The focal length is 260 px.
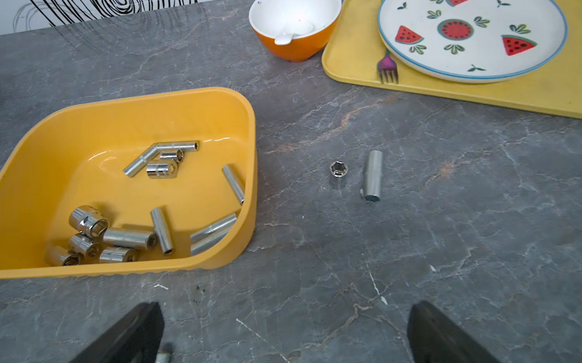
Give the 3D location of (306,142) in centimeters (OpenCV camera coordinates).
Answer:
(1.7, -4.2, 29.5)

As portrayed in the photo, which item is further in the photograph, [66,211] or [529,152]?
[66,211]

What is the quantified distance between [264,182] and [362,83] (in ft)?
0.533

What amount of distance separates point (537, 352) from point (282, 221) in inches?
8.11

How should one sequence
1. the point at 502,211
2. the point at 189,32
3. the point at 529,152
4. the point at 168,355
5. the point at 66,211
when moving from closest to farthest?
the point at 168,355
the point at 502,211
the point at 529,152
the point at 66,211
the point at 189,32

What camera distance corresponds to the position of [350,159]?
279mm

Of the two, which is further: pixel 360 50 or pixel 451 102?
pixel 360 50

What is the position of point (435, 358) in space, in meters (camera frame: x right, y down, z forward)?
(0.045, 0.051, 0.085)

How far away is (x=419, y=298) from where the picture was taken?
216mm

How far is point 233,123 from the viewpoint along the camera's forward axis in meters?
0.283

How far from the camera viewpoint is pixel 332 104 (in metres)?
0.315

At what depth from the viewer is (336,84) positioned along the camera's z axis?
329mm

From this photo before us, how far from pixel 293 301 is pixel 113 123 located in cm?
26.0

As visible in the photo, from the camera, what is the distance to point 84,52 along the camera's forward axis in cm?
42.8

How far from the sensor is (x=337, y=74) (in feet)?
1.052

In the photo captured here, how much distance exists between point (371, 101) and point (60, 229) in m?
0.371

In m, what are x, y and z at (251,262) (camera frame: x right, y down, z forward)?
(-0.037, 0.069, 0.243)

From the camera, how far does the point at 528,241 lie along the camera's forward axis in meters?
0.226

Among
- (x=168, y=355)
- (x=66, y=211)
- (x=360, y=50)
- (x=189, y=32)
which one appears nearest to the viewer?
(x=168, y=355)

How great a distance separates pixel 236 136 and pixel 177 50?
0.216m

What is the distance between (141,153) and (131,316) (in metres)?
0.269

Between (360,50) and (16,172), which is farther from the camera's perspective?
(360,50)

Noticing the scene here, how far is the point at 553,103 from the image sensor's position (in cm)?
27.6
